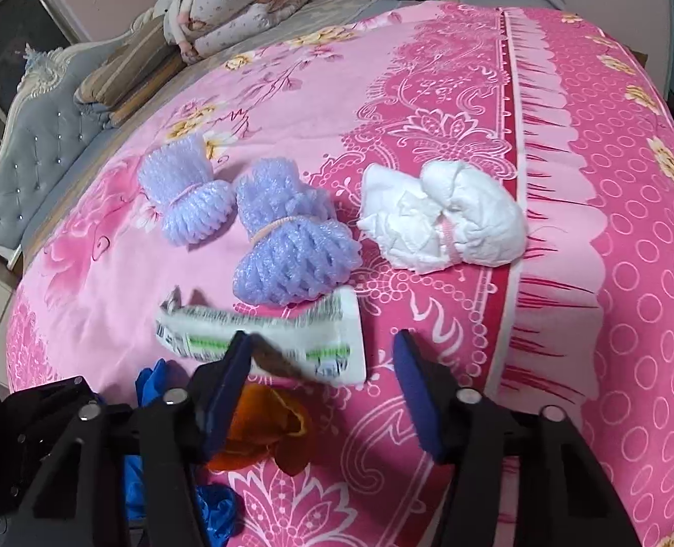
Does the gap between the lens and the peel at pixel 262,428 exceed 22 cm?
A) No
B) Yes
A
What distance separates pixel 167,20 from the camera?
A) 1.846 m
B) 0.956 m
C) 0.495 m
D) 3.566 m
B
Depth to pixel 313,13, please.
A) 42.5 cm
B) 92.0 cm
B
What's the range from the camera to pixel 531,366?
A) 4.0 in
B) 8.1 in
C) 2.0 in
A
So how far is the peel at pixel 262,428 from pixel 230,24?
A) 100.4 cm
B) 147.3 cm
B
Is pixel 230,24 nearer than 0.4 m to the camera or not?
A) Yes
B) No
B
